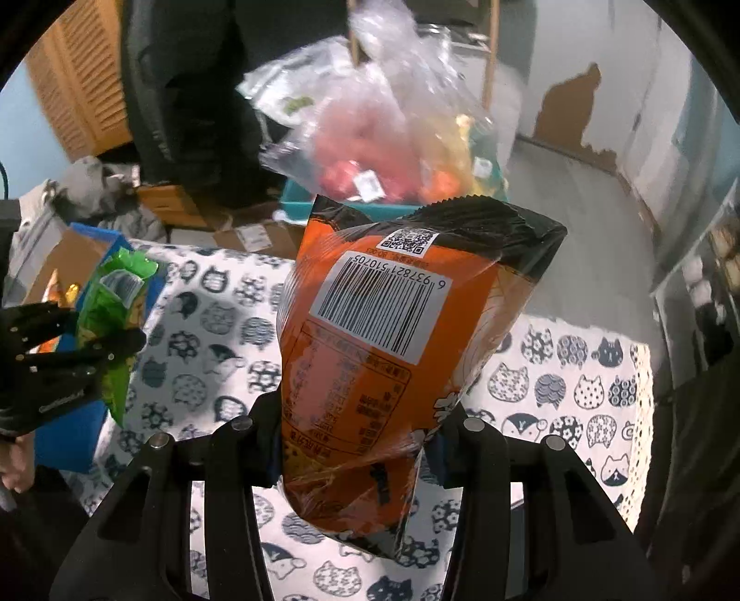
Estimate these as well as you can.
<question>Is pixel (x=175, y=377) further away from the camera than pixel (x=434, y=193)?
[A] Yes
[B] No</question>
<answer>[B]</answer>
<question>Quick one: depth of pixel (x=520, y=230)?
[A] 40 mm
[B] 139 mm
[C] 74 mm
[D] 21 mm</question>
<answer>[C]</answer>
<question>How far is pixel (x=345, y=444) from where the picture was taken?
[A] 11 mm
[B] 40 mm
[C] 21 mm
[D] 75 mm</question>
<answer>[D]</answer>
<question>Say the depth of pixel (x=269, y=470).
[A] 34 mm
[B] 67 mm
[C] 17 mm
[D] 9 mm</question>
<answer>[B]</answer>
